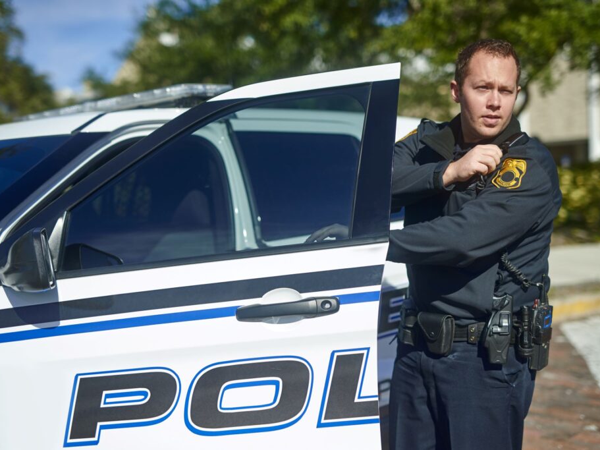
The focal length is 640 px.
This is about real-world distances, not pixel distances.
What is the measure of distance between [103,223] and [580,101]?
1080 inches

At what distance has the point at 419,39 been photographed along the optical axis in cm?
782

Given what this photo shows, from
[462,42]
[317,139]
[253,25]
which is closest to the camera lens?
[317,139]

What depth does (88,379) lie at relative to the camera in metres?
1.89

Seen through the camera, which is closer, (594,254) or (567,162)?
(594,254)

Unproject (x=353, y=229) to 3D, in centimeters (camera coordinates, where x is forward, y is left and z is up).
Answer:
(199, -16, -1)

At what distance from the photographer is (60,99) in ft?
114

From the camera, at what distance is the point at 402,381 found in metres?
2.10

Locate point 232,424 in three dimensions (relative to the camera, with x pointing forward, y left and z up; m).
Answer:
(1.90, 0.20, -0.59)

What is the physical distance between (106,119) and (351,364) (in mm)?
1409

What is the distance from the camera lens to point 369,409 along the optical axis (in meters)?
1.92

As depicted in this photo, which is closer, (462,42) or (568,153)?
(462,42)

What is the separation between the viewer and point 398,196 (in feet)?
6.56

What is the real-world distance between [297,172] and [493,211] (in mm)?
1289

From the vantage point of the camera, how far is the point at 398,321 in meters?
2.52

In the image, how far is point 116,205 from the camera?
10.6ft

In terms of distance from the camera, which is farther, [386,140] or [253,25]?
[253,25]

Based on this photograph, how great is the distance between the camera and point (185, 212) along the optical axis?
10.4 feet

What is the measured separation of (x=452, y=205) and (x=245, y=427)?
2.96 ft

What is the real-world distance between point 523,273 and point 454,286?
0.70ft

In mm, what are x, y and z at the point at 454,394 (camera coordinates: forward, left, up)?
(1941, -468, -511)

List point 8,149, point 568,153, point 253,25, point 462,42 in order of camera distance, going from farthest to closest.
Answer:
point 568,153
point 253,25
point 462,42
point 8,149

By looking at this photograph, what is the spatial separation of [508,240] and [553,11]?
6517 millimetres
